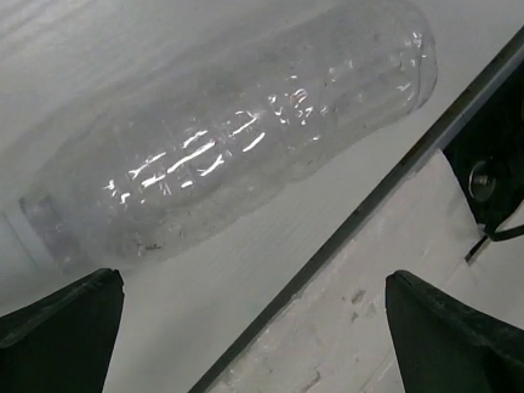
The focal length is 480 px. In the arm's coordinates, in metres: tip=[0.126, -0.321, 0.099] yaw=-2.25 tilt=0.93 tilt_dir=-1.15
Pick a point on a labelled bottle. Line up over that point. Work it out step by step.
Labelled bottle: at (181, 155)
Where the gripper would land: (162, 246)
Error right in the image ≈ 0.010 m
Error up in the image ≈ 0.043 m
Image right, in the arm's axes = (cos(yaw), sin(yaw)) = (cos(-2.25), sin(-2.25)) = (-0.628, -0.778)
Image up, in the arm's axes = (-sin(yaw), cos(yaw)) = (0.778, -0.628)
Move = error right · image right + error up · image up = 0.010 · (-0.628, -0.778) + 0.043 · (0.778, -0.628) = (0.027, -0.035) m
Goal = tip + move = (0.126, -0.321) + (0.027, -0.035) = (0.153, -0.356) m
Length of the move = √(0.027² + (-0.035)²) = 0.044 m
Lined up before the move (within 0.02 m)? 0.044 ≥ 0.02, so no
